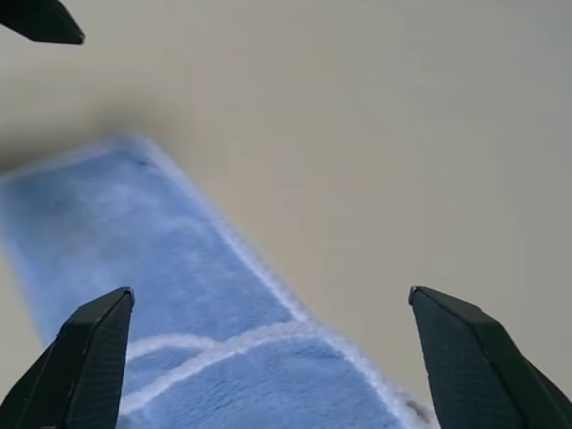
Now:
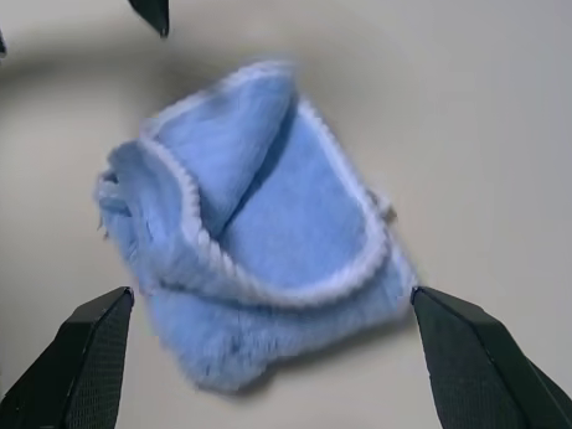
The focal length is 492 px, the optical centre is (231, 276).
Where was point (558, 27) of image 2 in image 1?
[436, 136]
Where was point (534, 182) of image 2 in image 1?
[438, 277]
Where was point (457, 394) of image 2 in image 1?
on the gripper
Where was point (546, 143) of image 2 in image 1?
[443, 239]
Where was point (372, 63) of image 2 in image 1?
[273, 157]
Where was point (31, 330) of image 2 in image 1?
out of view
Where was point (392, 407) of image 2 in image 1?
out of view
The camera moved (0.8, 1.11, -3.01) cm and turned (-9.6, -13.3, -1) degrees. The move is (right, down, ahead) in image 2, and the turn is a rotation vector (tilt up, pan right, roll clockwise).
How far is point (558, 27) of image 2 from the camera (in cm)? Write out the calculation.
Same point in image 1: (436, 136)
Lens distortion: too large to triangulate
Depth by eye ≈ 28.9 cm
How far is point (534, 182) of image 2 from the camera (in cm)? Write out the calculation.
Same point in image 1: (438, 277)
Lens distortion: small
Corrected for the turn = (438, 277) rotated by (9.6, 13.3, 1) degrees = (595, 193)
Parallax in x = 595 - 534 = 61 px
Pixels from centre = 595 - 231 = 364 px
Depth = (focal length × move right - pixels from centre × move ahead) / parallax = (492 × 0.8 - 364 × (-3.01)) / 61 = (393.6 - (-1095.64)) / 61 = 1489.24 / 61 = 24.4 cm
